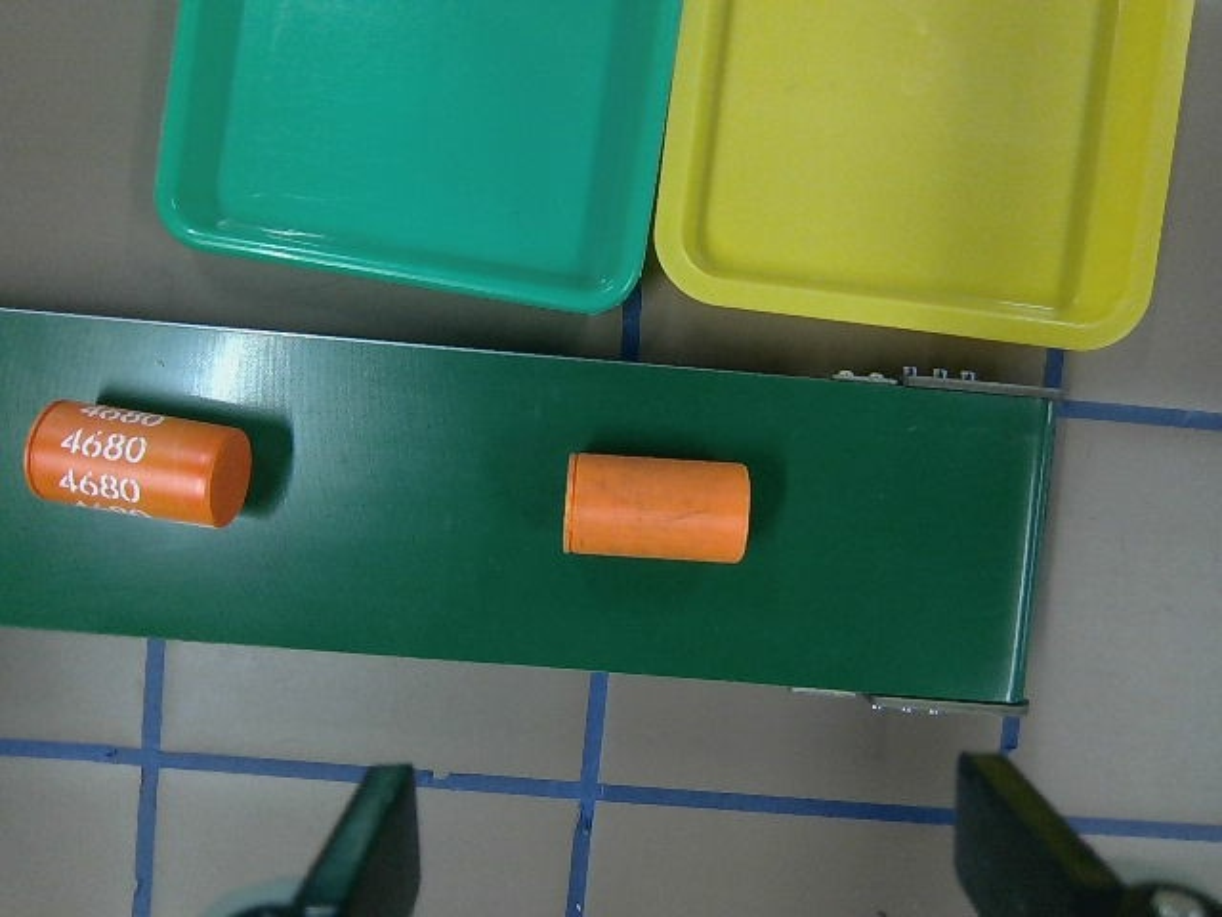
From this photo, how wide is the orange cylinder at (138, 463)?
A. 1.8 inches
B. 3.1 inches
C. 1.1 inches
A
